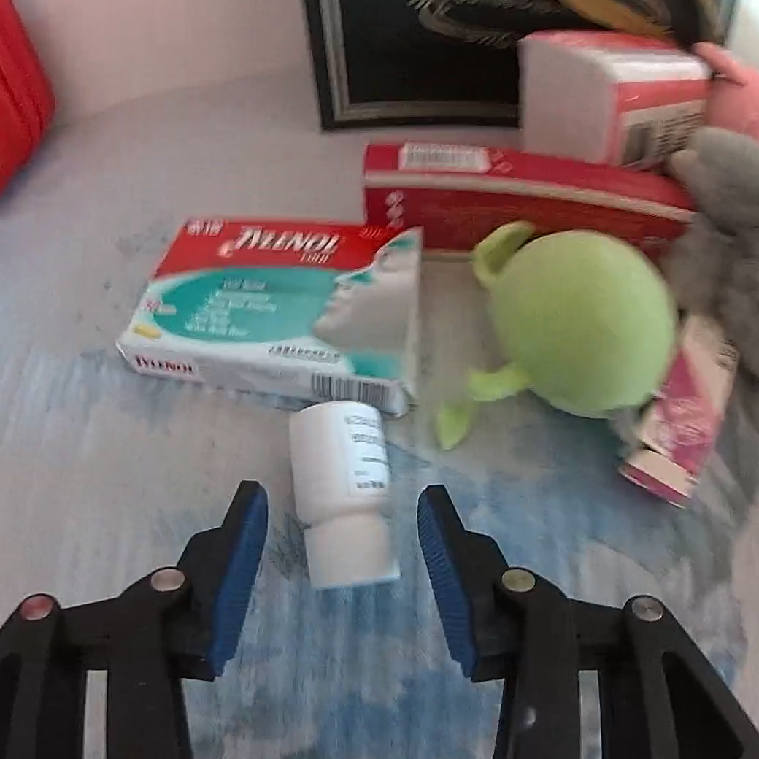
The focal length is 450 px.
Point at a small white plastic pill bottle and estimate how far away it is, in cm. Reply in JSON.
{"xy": [343, 492], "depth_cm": 11.5}
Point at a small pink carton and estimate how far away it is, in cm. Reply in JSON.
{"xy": [679, 427], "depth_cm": 11.7}
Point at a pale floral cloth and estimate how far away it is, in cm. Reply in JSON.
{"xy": [47, 471], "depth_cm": 14.7}
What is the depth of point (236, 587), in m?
0.083
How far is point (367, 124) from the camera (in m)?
0.235
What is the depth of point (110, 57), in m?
0.272
